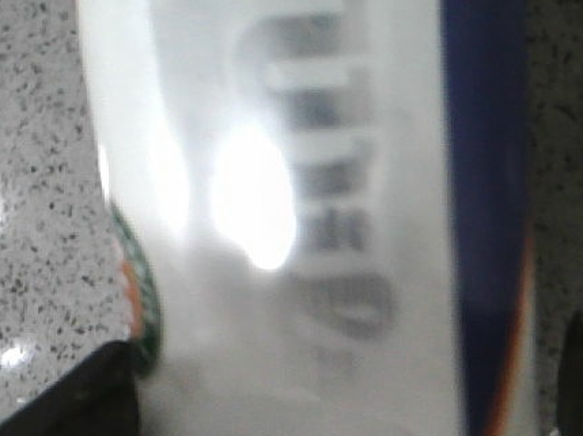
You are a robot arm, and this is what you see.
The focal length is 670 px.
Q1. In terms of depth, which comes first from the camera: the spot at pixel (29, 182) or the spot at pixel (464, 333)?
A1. The spot at pixel (464, 333)

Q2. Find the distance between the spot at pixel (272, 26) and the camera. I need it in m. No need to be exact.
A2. 0.08 meters

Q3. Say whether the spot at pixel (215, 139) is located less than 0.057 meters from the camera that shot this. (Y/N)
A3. N

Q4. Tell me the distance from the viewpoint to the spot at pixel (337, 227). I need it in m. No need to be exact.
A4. 0.08 meters

